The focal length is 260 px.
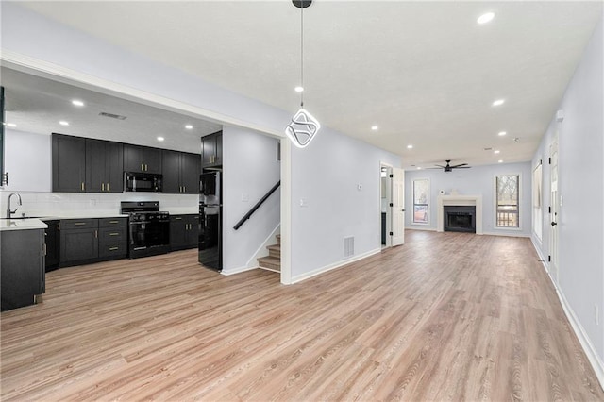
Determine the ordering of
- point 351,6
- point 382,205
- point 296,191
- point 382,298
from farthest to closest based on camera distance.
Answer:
point 382,205 → point 296,191 → point 382,298 → point 351,6

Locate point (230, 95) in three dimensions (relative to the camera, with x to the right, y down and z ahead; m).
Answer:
(-0.90, -1.33, 3.30)

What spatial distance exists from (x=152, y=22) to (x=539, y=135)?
6.99 m

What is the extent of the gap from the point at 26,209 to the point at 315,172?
18.9 ft

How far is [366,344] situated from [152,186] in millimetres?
6046

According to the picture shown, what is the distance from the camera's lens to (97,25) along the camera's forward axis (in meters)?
2.09

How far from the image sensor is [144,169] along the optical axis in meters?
6.25

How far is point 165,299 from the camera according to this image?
3418 mm

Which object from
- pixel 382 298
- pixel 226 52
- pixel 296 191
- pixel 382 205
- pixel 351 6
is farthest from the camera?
pixel 382 205

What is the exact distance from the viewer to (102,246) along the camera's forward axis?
5.43 m

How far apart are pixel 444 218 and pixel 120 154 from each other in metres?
11.3

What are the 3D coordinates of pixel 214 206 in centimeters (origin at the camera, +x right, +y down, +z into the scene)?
(-159, 9, 475)

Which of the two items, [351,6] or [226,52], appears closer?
[351,6]

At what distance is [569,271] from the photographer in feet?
9.66

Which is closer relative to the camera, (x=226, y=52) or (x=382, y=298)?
(x=226, y=52)

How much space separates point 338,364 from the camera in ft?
6.81

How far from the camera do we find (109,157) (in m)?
5.73

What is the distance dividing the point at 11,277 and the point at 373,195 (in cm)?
624

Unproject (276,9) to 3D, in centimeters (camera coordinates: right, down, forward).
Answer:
(-18, -140, 191)

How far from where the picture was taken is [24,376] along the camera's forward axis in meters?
1.94

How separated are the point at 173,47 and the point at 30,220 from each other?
391 centimetres

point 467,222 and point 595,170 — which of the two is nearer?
point 595,170

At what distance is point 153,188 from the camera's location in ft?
20.9
